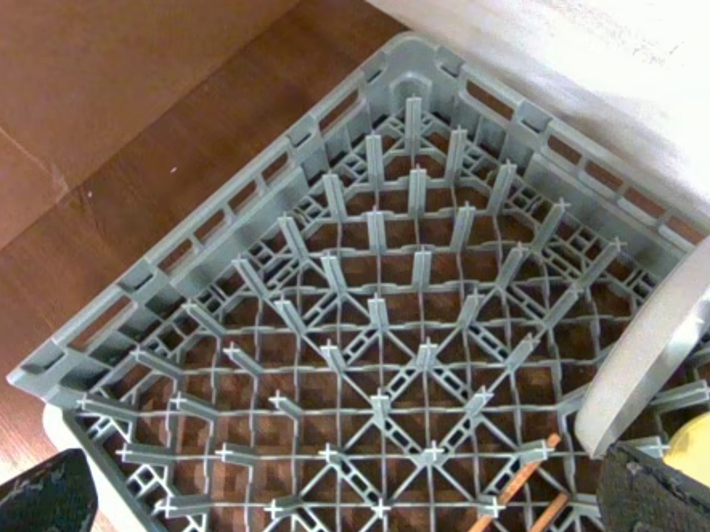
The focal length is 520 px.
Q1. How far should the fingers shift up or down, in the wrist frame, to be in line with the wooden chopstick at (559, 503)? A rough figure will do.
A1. 259 mm down

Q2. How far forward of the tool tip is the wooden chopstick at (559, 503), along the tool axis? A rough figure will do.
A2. 222 mm

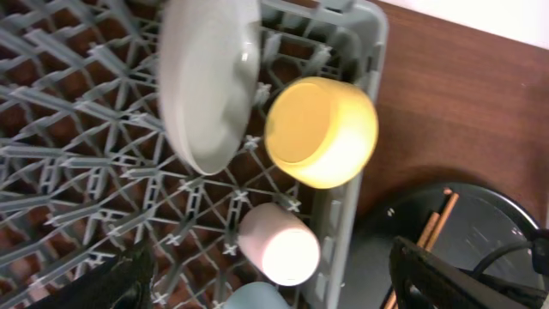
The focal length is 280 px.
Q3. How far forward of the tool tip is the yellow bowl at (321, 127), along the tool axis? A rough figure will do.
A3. 167 mm

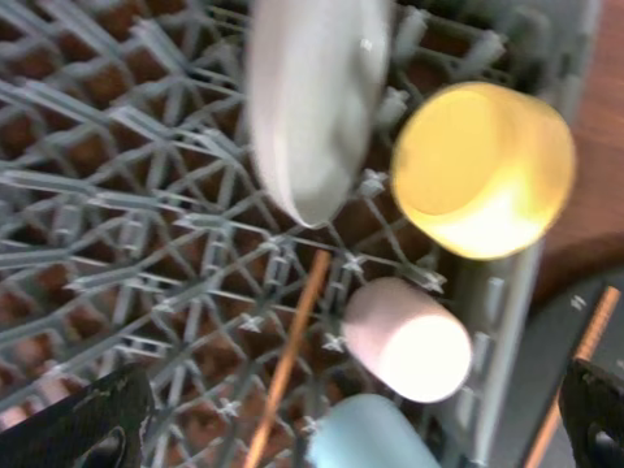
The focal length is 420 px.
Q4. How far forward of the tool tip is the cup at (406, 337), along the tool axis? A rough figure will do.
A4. 129 mm

